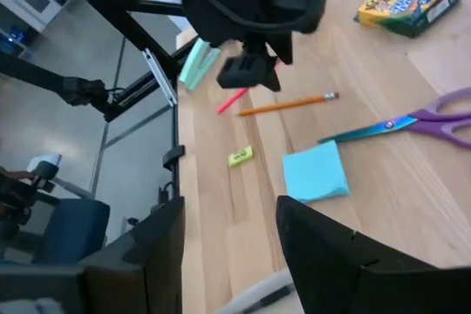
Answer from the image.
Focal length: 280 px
Q1. Measuring the gap starting at the purple-handled scissors and ending at the gripper, which direction would the ruler point, from the camera's view, right or left?
A1. Left.

Q2. Suppose another picture is butted against this photo's right edge. Is the yellow-green crayon box at (406, 17) nearer that shared border than the opposite edge?
A2. Yes.

